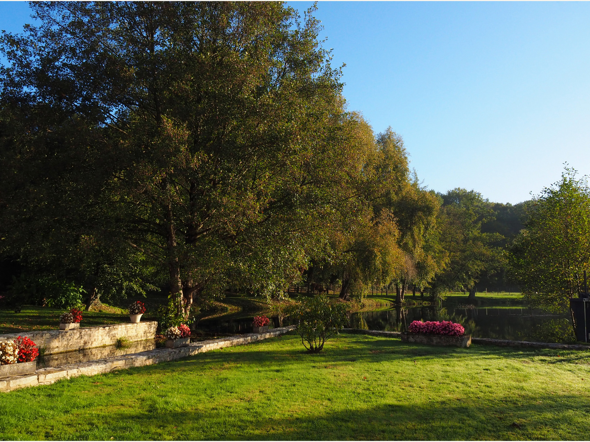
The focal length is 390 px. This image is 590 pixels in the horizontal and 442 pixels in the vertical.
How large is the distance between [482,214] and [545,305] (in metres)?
62.7

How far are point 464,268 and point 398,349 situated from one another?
3943cm

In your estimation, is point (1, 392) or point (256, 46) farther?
point (256, 46)

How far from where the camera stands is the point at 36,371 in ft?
24.8

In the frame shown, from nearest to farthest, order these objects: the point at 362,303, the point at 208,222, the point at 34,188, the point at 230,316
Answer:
the point at 34,188 → the point at 208,222 → the point at 230,316 → the point at 362,303

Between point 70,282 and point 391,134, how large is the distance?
2852cm

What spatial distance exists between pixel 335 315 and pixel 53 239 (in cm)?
902

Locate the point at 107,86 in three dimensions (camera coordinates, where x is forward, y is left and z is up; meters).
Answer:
(13.69, 6.60, 4.74)

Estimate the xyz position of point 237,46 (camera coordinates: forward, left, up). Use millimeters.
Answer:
(14992, 2198, 6735)

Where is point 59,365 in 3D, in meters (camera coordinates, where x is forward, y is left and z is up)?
(9.99, 6.07, -3.72)

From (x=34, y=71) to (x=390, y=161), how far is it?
25.9 metres

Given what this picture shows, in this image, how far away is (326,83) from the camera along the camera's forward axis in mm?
16547

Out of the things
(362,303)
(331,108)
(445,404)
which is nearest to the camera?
(445,404)

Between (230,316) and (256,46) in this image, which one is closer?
(256,46)

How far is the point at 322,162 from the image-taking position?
616 inches

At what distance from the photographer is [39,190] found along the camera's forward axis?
11913mm

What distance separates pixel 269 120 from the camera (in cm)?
1326

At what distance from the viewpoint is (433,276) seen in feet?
123

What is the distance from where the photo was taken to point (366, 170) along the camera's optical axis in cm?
2818

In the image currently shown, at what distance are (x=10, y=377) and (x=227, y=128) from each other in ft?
30.7

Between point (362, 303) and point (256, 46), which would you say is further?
point (362, 303)

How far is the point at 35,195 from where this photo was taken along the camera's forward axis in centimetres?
1209

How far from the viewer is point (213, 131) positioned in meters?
13.6
